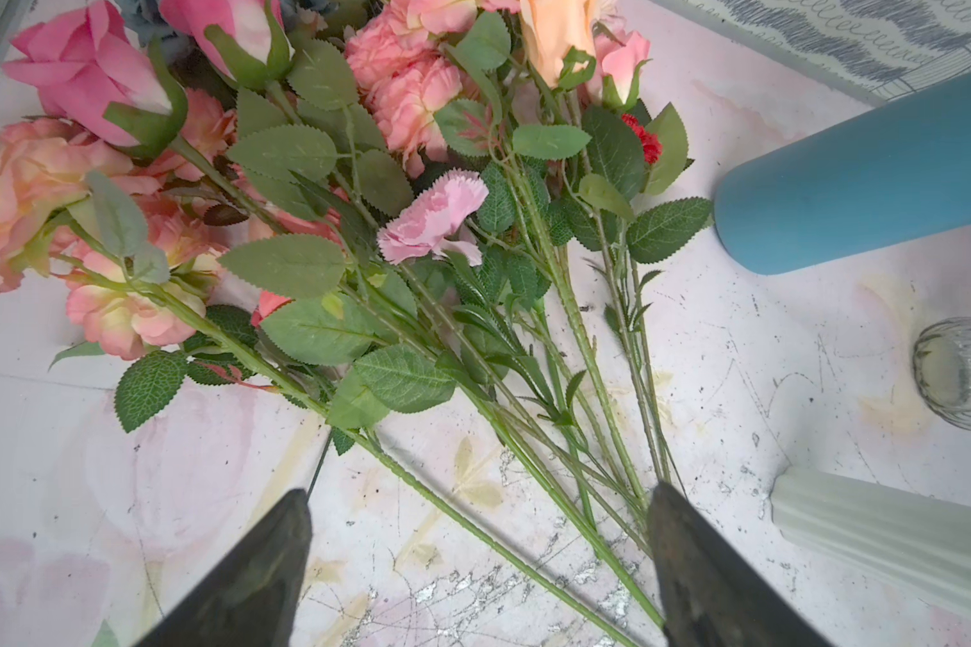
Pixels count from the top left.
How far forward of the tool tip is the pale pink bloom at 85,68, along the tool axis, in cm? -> About 12.0 centimeters.
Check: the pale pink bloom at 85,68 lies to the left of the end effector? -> Yes.
